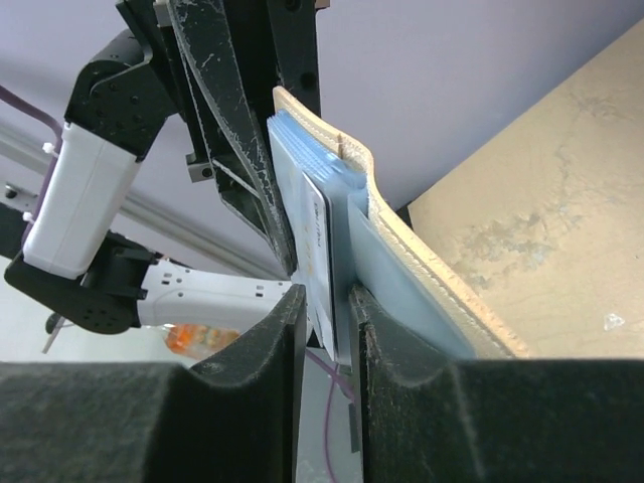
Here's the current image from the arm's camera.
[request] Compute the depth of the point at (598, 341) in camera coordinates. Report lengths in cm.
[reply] Depth: 36.0 centimetres.
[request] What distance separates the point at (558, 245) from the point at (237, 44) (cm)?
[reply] Looks like 40.3 centimetres.
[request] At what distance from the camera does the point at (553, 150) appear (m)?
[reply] 0.499 metres.
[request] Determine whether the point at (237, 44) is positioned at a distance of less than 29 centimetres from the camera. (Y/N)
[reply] Y
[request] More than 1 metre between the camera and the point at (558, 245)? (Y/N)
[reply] N
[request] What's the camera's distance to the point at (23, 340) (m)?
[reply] That's 2.185 metres.
